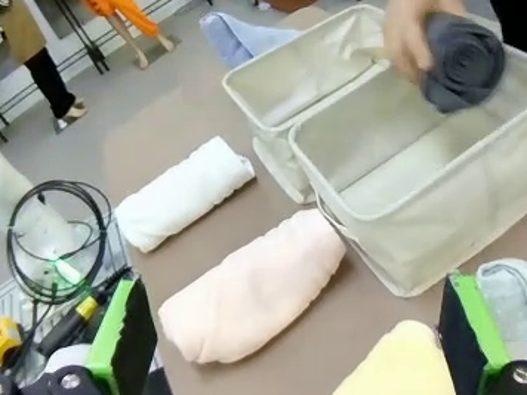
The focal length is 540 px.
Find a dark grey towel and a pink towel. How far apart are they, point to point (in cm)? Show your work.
Dark grey towel: at (464, 77), depth ≈ 56.6 cm
Pink towel: at (233, 309), depth ≈ 57.7 cm
Offset across the image ≈ 36.2 cm
Depth offset = 57.7 - 56.6 = 1.1 cm
Straight-line distance = √(offset across the image² + depth offset²) = √(36.2² + 1.1²) = 36.2 cm
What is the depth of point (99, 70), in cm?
422.9
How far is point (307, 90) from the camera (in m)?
0.915
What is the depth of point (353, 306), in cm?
59.3
